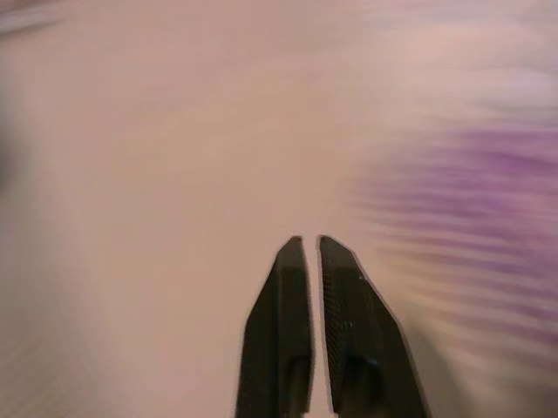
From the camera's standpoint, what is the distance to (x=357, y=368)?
65 millimetres

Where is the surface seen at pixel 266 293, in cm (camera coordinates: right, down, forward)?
(-0.3, 2.0, 7.8)

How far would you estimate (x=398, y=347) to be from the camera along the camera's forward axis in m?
0.066

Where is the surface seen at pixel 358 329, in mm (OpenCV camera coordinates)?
(15, 24, 68)

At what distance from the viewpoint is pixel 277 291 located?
3.01 inches

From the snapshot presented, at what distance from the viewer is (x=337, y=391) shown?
7.1 centimetres

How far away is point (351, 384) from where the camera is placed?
67 mm

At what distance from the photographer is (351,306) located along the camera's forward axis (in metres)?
0.072

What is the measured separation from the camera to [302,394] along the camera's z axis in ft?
0.221

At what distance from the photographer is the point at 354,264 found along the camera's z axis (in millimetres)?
83

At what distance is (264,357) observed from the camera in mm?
64
